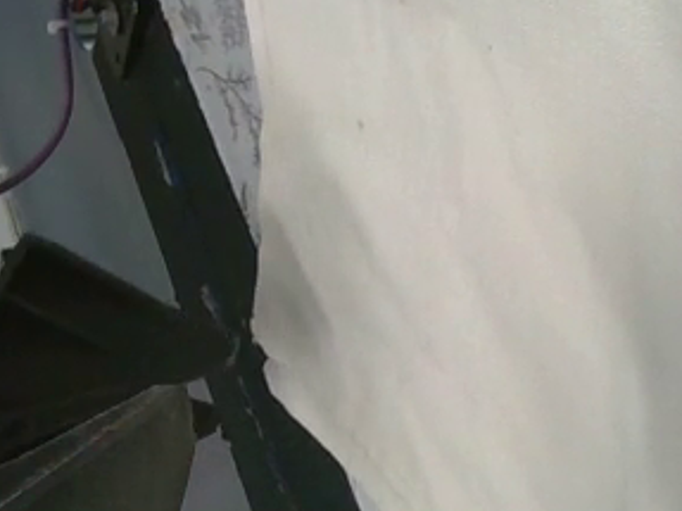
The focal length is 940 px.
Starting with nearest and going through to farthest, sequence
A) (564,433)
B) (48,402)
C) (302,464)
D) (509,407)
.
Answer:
(564,433) → (509,407) → (48,402) → (302,464)

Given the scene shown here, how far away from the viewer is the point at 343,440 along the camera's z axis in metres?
0.37

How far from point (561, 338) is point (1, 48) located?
0.76 meters

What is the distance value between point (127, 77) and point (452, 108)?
335mm

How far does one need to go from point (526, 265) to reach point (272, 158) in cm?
15.9

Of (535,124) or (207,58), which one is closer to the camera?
(535,124)

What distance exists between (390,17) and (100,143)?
392 millimetres

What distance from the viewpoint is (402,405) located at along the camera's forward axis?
330 millimetres

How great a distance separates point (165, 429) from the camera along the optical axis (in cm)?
13.9

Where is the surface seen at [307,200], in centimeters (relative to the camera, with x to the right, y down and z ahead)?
(-1.2, -2.1, 36.6)

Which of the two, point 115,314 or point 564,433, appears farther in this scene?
point 115,314

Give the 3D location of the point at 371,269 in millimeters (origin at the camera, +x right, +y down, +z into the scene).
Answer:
(11, 5, 333)

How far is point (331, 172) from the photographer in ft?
1.13

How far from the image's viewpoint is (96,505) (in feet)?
0.37

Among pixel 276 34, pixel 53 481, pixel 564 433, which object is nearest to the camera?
pixel 53 481

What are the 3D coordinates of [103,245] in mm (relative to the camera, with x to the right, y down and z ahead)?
(-167, -6, 689)

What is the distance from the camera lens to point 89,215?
0.71m

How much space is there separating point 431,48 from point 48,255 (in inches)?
5.93

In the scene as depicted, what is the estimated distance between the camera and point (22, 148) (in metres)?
0.88

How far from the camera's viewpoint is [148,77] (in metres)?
0.53

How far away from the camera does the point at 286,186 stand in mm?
380

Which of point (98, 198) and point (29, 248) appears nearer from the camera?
point (29, 248)

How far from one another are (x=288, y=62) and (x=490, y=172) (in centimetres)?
12.4
